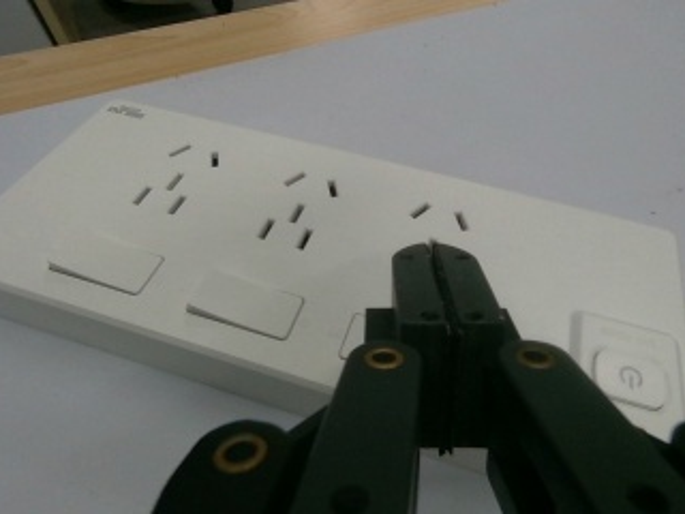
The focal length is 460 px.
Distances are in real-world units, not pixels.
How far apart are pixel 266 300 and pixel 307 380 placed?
0.03m

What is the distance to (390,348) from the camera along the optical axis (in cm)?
7.5

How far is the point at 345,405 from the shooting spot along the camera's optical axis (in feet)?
0.21

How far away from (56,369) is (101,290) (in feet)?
0.11

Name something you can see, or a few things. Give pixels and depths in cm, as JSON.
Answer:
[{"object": "round power button", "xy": [630, 378], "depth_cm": 11.3}, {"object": "power strip", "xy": [193, 225], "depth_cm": 14.8}]

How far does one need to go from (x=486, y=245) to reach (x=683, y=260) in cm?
8.9

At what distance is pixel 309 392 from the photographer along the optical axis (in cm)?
11.9

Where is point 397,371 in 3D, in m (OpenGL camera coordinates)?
(0.008, -0.017, -0.069)

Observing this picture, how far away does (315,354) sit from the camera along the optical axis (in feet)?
0.39

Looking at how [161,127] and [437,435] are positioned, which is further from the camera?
[161,127]

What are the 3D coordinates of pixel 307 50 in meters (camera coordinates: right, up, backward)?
(-0.019, 0.114, -0.258)

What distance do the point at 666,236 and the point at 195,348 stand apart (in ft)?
0.49

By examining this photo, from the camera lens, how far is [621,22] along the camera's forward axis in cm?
28.0

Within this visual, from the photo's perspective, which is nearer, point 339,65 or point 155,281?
point 155,281

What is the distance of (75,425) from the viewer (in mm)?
136

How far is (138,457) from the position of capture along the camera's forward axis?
0.428 ft

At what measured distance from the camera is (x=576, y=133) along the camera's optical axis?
212mm

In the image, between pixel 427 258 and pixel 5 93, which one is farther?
pixel 5 93
